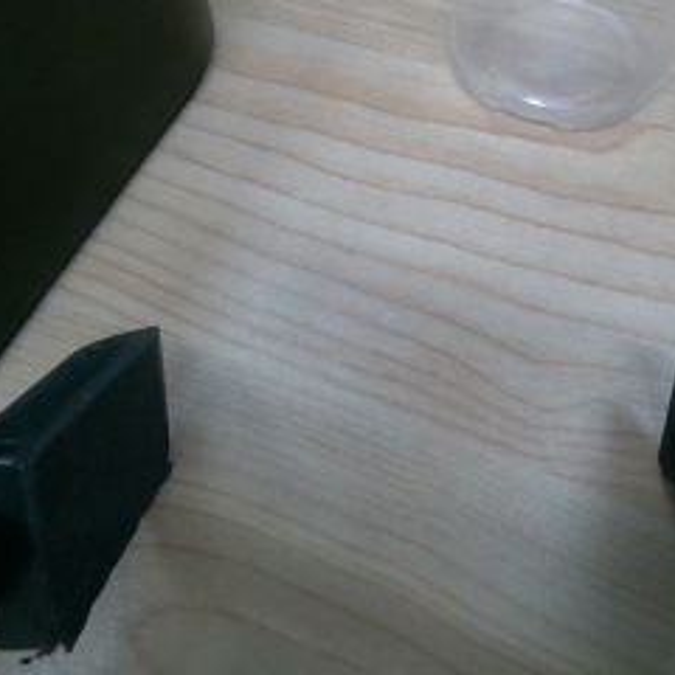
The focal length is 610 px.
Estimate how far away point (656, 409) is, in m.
0.10
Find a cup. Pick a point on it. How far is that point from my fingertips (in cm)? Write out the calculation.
Where the fingertips would meet: at (401, 384), depth ≈ 11.2 cm
Cup: at (563, 63), depth ≈ 14.2 cm
Forward = object depth - fingertip depth = 14.2 - 11.2 = 3.0 cm
Right of the fingertips ≈ 4.1 cm
Down from the fingertips ≈ -7.3 cm
Straight-line distance = √(forward² + right² + down²) = √(3.0² + 4.1² + (-7.3)²) = 8.9 cm
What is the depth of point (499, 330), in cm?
11.2
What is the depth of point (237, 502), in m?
0.10
